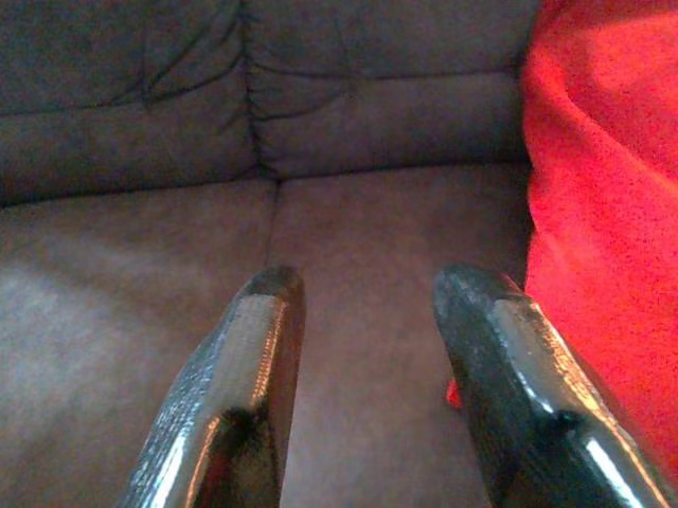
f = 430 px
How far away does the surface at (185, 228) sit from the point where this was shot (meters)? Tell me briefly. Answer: The distance between the lens and the surface at (185, 228) is 0.533 m.
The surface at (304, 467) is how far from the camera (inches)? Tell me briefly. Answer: The surface at (304, 467) appears at a camera distance of 13.2 in.
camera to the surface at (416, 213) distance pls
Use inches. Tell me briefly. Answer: The surface at (416, 213) lies at roughly 20.2 in from the camera.
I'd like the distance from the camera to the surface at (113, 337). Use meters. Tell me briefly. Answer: The surface at (113, 337) has a depth from the camera of 0.414 m.
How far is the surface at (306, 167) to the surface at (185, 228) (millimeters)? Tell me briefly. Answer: The distance separating the surface at (306, 167) and the surface at (185, 228) is roughly 187 mm.
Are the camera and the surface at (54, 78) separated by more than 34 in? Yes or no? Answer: no
